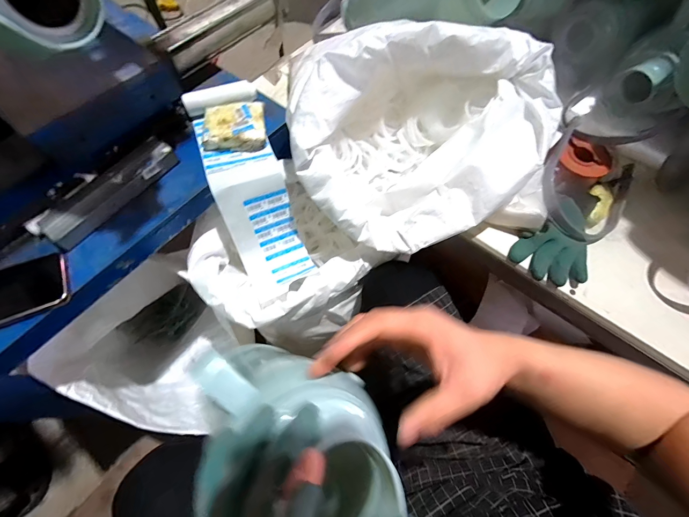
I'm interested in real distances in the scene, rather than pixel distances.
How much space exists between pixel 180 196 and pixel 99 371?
0.457m

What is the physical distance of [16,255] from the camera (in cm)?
43.0

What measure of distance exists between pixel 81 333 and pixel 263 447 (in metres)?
0.655

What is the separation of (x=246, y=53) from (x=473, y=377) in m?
1.510

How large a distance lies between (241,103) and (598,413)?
630 mm

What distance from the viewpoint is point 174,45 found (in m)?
0.506

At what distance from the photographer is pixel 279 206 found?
20.83 inches

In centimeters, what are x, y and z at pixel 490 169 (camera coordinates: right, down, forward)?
(21.6, -13.1, 46.0)

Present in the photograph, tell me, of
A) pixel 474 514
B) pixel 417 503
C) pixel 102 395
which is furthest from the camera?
pixel 102 395

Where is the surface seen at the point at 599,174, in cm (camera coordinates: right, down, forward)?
(45.2, -14.9, 55.3)

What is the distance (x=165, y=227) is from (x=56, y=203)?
5.65 inches

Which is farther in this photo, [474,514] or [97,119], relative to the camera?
[97,119]

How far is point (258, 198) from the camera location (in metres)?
0.505

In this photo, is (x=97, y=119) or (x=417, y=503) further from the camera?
(x=97, y=119)

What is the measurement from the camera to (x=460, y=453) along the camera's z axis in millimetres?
409

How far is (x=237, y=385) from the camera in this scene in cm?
24.7

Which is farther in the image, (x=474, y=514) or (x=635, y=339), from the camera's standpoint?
(x=635, y=339)

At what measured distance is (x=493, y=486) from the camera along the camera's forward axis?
37.1 cm

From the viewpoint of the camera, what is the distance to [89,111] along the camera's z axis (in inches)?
16.53

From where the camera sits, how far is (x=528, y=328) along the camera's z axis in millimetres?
732

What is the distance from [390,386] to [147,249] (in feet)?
1.439

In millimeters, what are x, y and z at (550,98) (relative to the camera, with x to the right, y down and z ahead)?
(311, -240, 469)

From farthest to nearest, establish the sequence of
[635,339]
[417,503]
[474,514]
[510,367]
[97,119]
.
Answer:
[635,339] > [97,119] > [417,503] > [474,514] > [510,367]
